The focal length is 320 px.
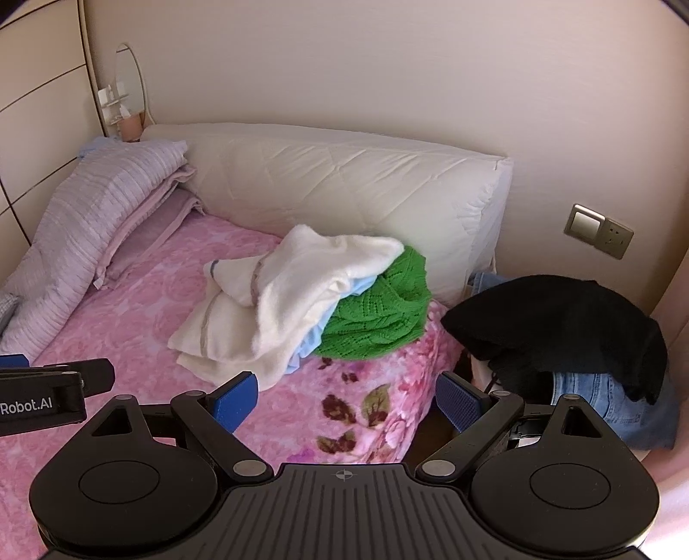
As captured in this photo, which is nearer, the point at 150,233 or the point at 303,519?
the point at 303,519

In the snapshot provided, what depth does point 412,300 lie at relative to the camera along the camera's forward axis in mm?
590

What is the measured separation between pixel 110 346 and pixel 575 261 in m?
1.247

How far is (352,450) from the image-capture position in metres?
0.490

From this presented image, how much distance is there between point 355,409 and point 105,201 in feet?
2.941

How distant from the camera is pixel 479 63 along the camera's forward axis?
1.738ft

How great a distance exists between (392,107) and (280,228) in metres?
0.450

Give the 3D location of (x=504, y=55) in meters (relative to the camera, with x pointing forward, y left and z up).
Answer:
(0.486, -0.348, 0.535)

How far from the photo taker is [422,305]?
0.583m

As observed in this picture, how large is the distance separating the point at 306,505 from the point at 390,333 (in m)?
0.559

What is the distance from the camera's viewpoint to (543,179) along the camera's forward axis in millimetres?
620

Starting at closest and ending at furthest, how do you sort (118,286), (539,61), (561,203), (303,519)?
(303,519)
(539,61)
(561,203)
(118,286)

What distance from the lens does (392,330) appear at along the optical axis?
1.973 feet

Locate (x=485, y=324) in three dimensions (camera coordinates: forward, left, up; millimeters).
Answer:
(547, -254, -45)

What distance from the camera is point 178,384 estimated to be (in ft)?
1.988

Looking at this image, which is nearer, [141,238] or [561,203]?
[561,203]

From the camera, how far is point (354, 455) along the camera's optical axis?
1.592 feet

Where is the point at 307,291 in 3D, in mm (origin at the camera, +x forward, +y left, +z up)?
(480, 58, 12)

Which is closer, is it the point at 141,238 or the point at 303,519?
the point at 303,519

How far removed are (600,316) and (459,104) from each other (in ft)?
1.821

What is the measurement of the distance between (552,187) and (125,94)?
2062mm

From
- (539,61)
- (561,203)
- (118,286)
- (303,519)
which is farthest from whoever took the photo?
(118,286)

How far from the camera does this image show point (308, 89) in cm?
80.1
